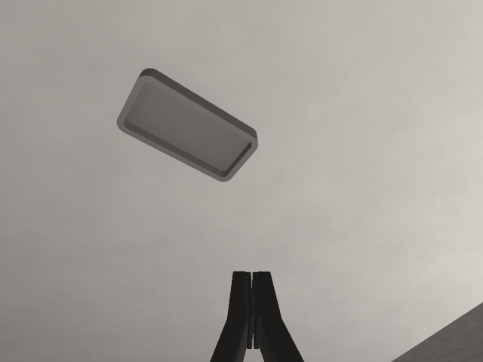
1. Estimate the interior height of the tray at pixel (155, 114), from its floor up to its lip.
around 0.8 cm
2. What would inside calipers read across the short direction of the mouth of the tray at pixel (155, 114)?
around 3.8 cm
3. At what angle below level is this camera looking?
around 51°
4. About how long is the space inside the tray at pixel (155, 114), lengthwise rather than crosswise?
around 8.3 cm
